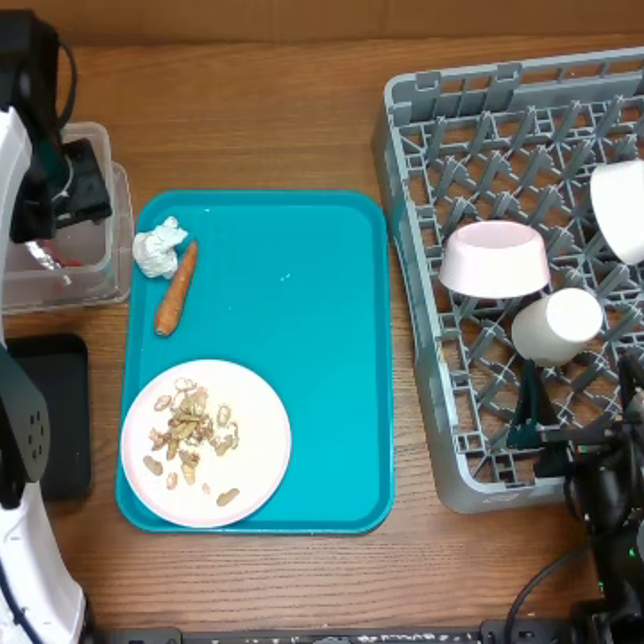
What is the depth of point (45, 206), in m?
0.72
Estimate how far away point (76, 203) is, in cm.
73.8
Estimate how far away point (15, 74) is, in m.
0.56
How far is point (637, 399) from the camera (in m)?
0.76
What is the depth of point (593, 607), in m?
0.70
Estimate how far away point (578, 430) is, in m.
0.69
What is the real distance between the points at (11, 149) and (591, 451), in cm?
51.2
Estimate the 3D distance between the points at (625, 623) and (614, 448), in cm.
13.9
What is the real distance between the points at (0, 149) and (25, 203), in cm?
17.7
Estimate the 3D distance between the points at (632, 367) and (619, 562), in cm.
19.4
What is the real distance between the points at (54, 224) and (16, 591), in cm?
32.1
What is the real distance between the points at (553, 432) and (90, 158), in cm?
47.5
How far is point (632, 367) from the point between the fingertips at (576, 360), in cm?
4.9
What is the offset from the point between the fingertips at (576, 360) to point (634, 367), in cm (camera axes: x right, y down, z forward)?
4.9, 0.6, -0.9
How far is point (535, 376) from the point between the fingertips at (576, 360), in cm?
5.6
